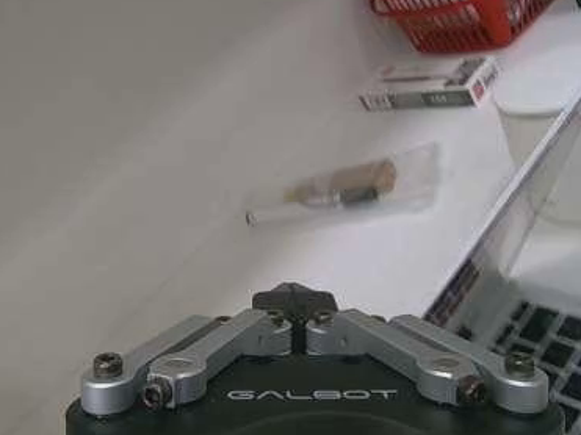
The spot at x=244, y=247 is 0.000 meters above the tabletop.
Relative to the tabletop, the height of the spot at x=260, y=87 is 0.092 meters.
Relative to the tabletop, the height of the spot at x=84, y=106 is 0.191 meters.
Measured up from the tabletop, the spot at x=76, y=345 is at 0.018 meters.
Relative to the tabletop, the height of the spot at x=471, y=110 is 0.000 meters.
